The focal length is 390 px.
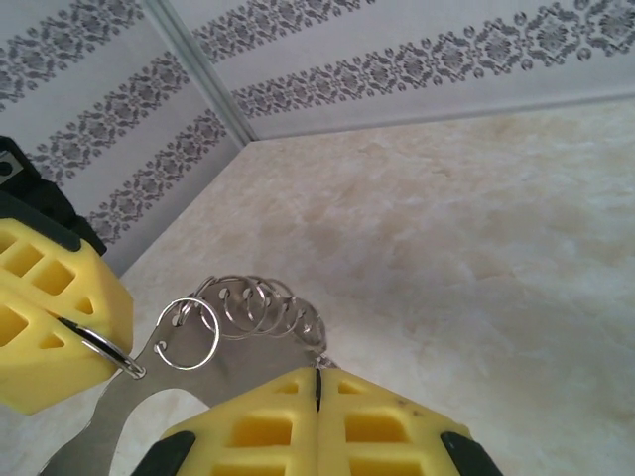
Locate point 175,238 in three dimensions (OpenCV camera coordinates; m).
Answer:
(-0.260, -0.007, 0.710)

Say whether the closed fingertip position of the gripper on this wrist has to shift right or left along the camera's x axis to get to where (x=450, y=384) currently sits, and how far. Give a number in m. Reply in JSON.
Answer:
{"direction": "right", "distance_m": 0.101}

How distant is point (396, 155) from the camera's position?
1.815ft

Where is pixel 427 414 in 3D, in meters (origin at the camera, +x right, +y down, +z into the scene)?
(0.020, 0.031, 0.069)

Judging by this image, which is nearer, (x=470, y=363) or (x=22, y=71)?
(x=470, y=363)

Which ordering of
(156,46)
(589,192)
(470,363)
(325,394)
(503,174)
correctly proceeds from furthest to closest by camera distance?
(156,46), (503,174), (589,192), (470,363), (325,394)

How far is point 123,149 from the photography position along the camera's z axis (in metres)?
0.734

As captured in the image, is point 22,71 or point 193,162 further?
point 193,162

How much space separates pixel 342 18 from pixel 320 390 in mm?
611

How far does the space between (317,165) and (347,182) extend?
0.336ft

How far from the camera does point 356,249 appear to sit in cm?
45.4

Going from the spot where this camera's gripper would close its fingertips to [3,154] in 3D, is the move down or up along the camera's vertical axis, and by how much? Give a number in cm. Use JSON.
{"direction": "up", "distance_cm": 7.1}

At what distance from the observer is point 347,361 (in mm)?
353

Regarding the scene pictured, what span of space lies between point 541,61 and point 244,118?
1.972ft

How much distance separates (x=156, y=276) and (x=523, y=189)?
1.797 feet

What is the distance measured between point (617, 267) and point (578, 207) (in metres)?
0.074

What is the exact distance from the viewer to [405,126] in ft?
1.965

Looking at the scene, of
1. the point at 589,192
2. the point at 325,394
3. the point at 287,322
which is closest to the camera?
the point at 325,394

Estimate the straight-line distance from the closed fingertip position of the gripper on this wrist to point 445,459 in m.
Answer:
0.042

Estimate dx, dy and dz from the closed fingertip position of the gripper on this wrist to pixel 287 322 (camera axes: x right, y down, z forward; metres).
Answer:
(-0.012, -0.005, 0.052)

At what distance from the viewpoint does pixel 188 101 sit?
81.4 centimetres

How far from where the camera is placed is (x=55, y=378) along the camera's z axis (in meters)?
0.115

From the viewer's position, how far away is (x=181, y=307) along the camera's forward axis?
0.140 metres

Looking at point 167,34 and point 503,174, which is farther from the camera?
point 167,34

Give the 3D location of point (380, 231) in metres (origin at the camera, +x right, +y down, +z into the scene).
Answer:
(0.073, -0.012, 0.457)

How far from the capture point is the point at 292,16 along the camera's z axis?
61.6cm

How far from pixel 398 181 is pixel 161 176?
0.512m
